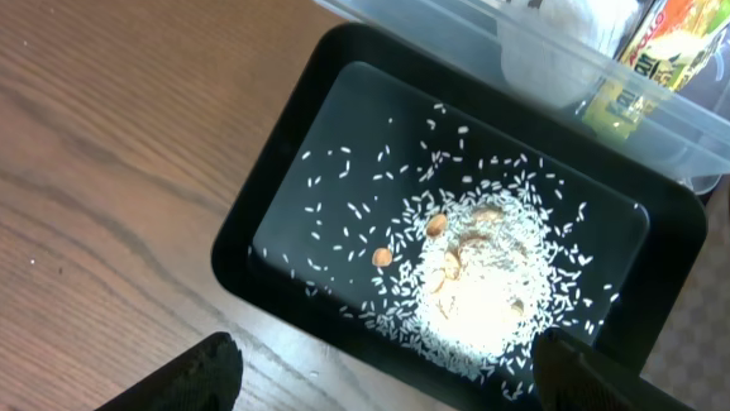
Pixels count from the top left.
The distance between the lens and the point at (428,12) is 23.0 centimetres.
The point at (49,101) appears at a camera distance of 30.4 centimetres.
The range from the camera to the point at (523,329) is 28.3 centimetres.
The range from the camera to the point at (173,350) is 29.5 centimetres.
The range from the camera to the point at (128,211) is 29.9 centimetres.
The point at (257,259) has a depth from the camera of 29.2 centimetres.
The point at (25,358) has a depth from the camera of 29.8 centimetres.
